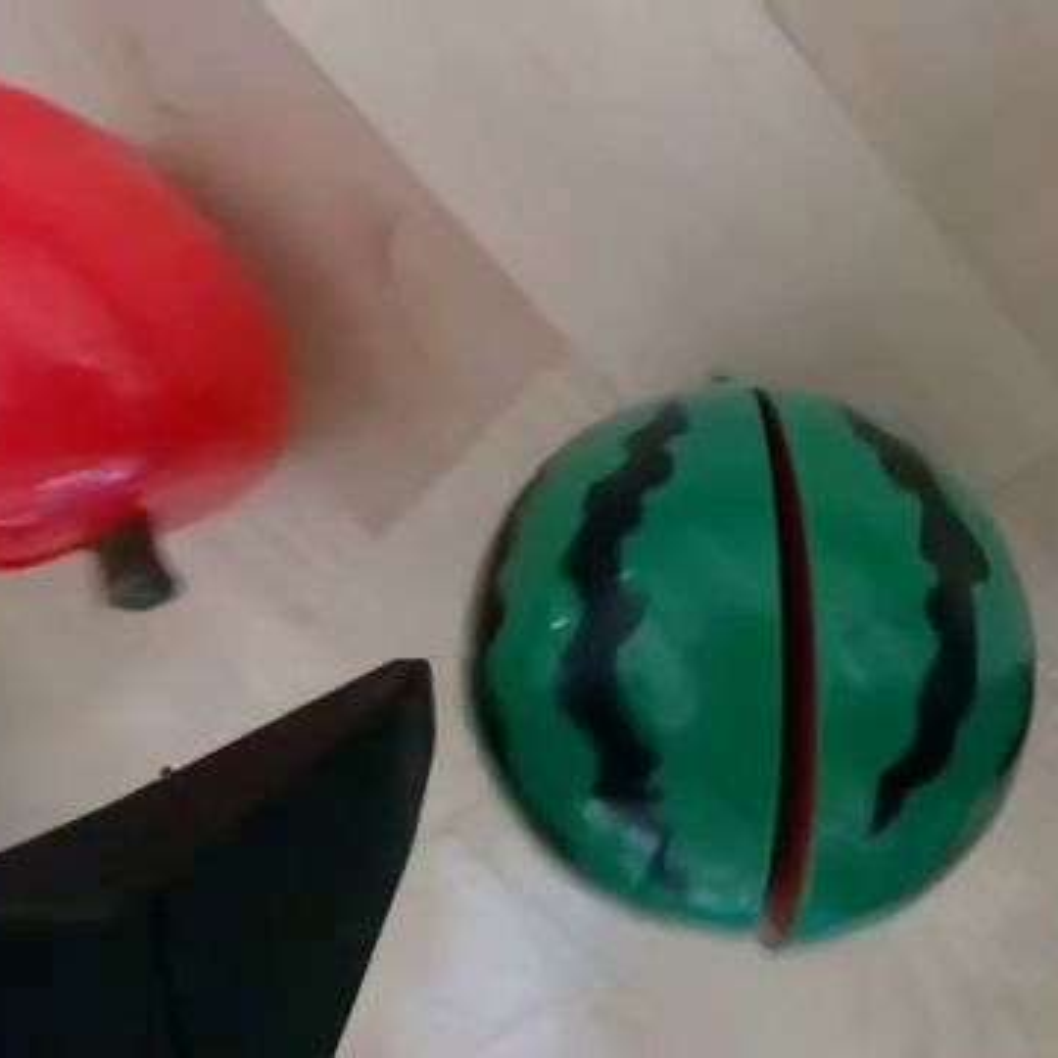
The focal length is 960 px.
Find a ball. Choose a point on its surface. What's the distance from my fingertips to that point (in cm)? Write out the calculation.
Where the fingertips would meet: pixel (760, 694), depth: about 10.9 cm
Ball: pixel (747, 662), depth: about 8.1 cm
Forward = object depth - fingertip depth = 8.1 - 10.9 = -2.8 cm
Right of the fingertips: about -0.4 cm
Down from the fingertips: about -0.7 cm
Straight-line distance = sqrt(forward^2 + right^2 + down^2) = sqrt((-2.8)^2 + (-0.4)^2 + (-0.7)^2) = 2.9 cm
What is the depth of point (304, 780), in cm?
7.6
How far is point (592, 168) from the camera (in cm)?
12.1
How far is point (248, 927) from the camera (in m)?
0.07
